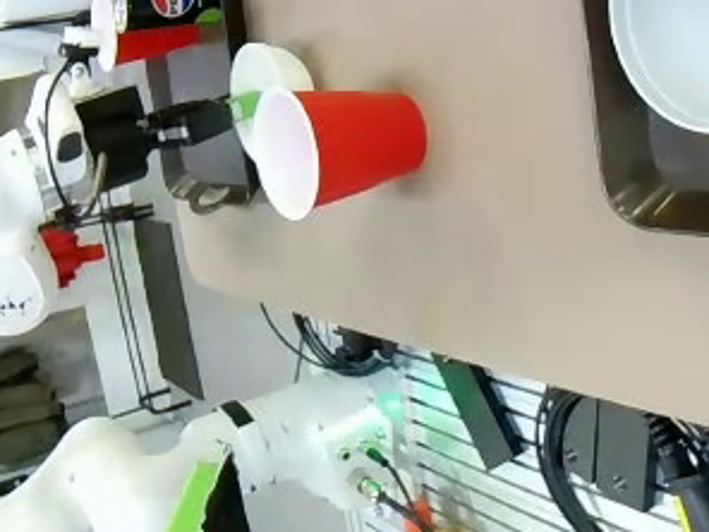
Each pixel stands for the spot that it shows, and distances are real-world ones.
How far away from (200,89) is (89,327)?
3.470 metres

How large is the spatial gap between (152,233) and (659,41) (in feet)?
12.905

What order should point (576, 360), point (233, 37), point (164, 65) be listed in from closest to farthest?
1. point (576, 360)
2. point (233, 37)
3. point (164, 65)

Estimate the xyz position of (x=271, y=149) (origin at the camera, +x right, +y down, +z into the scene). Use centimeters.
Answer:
(-6.2, -8.6, 64.1)

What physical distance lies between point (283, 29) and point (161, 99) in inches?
13.36

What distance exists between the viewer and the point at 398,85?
26.49 inches

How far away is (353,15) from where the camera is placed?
0.705 metres

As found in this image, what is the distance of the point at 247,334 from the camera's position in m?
3.564

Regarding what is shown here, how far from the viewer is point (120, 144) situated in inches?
29.27

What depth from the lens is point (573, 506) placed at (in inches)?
31.96

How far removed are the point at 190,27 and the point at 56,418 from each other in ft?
11.875

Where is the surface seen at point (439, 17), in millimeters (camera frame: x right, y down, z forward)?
(59, -179, 608)

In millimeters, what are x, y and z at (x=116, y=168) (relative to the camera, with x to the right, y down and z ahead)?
(-211, -84, 747)

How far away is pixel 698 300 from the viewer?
18.35 inches

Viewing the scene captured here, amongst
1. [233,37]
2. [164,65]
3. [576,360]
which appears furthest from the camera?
[164,65]

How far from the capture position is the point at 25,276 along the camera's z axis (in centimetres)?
71.7

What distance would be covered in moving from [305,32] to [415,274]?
24.9cm

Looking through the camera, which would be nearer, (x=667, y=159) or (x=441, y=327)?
(x=667, y=159)

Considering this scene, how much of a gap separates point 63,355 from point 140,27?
12.043 feet

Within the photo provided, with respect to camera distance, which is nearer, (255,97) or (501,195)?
(501,195)

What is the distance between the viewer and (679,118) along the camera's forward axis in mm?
387

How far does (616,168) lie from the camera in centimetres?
46.6
